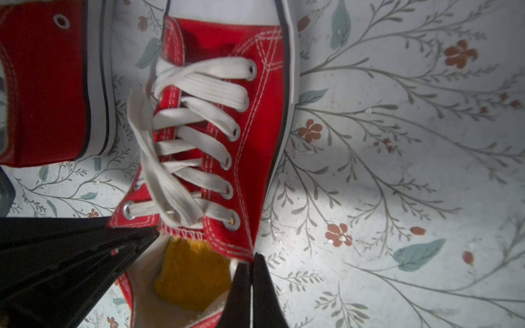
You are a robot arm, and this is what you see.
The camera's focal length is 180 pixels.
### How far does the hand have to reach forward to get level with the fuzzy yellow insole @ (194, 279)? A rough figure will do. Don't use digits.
One inch.

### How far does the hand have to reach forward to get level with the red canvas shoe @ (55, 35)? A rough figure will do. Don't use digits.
Four inches.

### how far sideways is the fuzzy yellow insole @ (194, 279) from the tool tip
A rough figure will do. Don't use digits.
Left by two inches.

